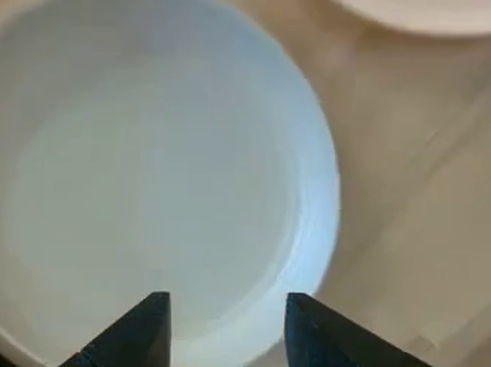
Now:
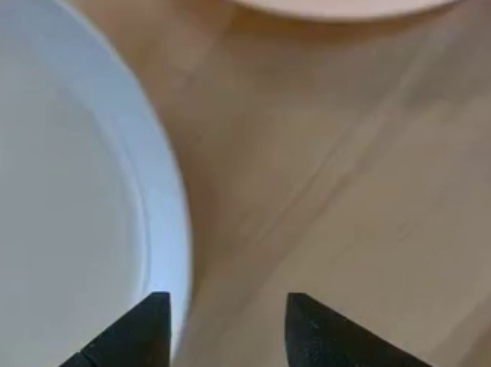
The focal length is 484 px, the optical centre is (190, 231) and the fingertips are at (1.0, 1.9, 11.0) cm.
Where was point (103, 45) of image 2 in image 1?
[283, 55]
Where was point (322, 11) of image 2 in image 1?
[439, 32]
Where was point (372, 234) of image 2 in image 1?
[463, 200]
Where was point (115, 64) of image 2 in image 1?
[292, 70]
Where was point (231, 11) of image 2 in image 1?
[361, 27]
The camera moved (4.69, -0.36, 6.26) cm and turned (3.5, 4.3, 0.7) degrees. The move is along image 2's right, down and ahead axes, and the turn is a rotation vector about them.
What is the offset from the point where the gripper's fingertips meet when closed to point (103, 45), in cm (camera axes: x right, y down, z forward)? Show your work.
In image 1: (283, 55)
Lens distortion: small
With the camera's turn undone = (283, 55) rotated by (-3.5, -4.3, -0.7) degrees = (242, 89)
Parallax in x = 242 - 103 = 139 px
Pixels from centre = 242 - 190 = 52 px
Depth = (focal length * move right - pixels from centre * move ahead) / parallax = (484 * 4.69 - 52 * 6.26) / 139 = (2269.96 - 325.52) / 139 = 1944.44 / 139 = 14.0 cm
Right of the camera = (x - centre x) * depth / focal length = (103 - 190) * 14.0 / 484 = -2.5 cm
Down from the camera = (y - centre y) * depth / focal length = (45 - 231) * 14.0 / 484 = -5.4 cm
From the fingertips = (right, down, depth) - fingertips = (-2.5, -5.4, 14.0) - (1.0, 1.9, 11.0) = (-3.5, -7.3, 3.0) cm
Between the fingers? no
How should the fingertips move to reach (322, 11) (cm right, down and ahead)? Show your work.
In image 1: (439, 32)
Lens distortion: small
With the camera's turn undone = (439, 32) rotated by (-3.5, -4.3, -0.7) degrees = (388, 69)
Parallax in x = 388 - 322 = 66 px
Pixels from centre = 388 - 190 = 198 px
Depth = (focal length * move right - pixels from centre * move ahead) / parallax = (484 * 4.69 - 198 * 6.26) / 66 = (2269.96 - 1239.48) / 66 = 1030.48 / 66 = 15.6 cm
Right of the camera = (x - centre x) * depth / focal length = (322 - 190) * 15.6 / 484 = 4.3 cm
Down from the camera = (y - centre y) * depth / focal length = (11 - 231) * 15.6 / 484 = -7.1 cm
From the fingertips = (right, down, depth) - fingertips = (4.3, -7.1, 15.6) - (1.0, 1.9, 11.0) = (3.3, -9.0, 4.6) cm
Between the fingers? no
